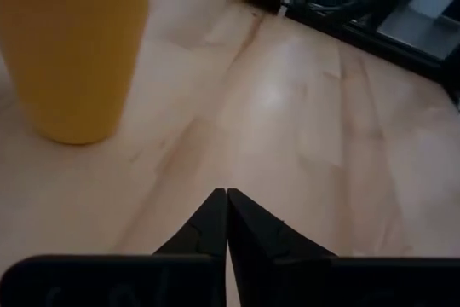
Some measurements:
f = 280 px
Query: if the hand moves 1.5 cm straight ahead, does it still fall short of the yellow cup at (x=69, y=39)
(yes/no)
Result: yes
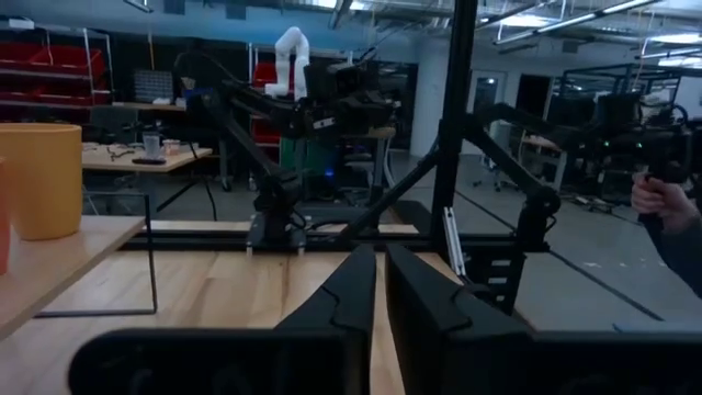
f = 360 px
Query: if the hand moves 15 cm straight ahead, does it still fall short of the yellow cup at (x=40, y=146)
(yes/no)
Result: yes
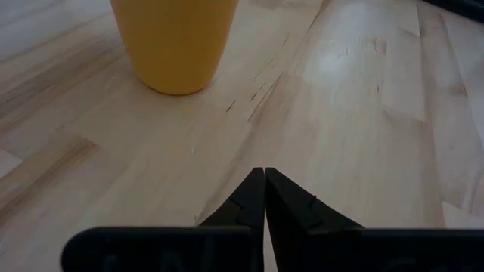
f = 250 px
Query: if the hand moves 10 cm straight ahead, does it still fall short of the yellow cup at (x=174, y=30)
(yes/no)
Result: no
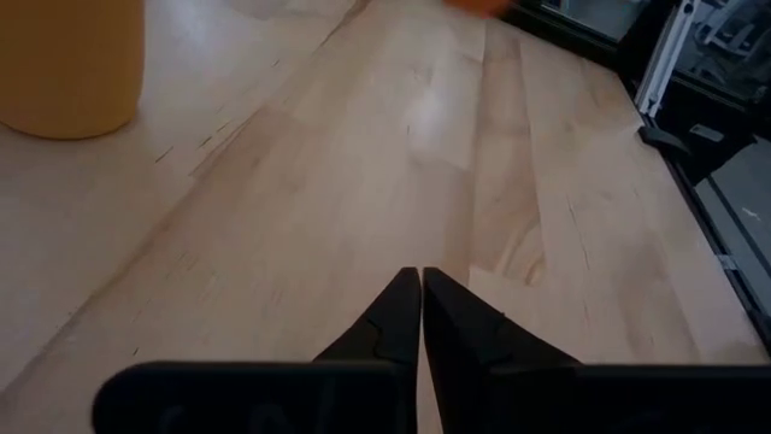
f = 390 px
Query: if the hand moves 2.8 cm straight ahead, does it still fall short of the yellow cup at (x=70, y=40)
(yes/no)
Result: yes
